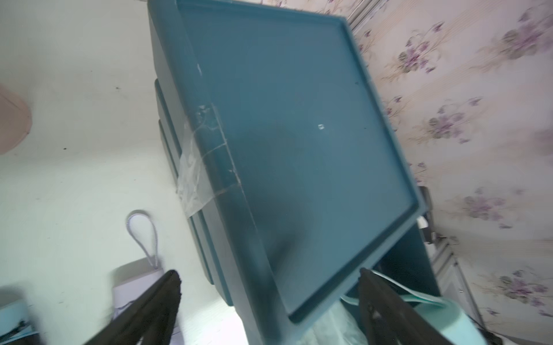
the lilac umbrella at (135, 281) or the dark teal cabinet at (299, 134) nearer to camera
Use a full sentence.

Of the lilac umbrella at (135, 281) and the dark teal cabinet at (299, 134), nearest the camera position is the dark teal cabinet.

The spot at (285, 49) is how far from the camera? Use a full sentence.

Seen from the camera, the spot at (285, 49) lies at a depth of 15.8 cm.

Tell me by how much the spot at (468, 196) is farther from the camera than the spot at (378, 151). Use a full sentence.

The distance from the camera to the spot at (468, 196) exceeds that to the spot at (378, 151) by 38.2 cm.

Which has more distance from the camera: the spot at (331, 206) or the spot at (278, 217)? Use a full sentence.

When the spot at (278, 217) and the spot at (331, 206) are compared by camera distance, the farther is the spot at (331, 206).

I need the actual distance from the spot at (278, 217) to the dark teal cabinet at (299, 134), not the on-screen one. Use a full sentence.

The vector from the spot at (278, 217) to the dark teal cabinet at (299, 134) has a length of 6.0 cm.

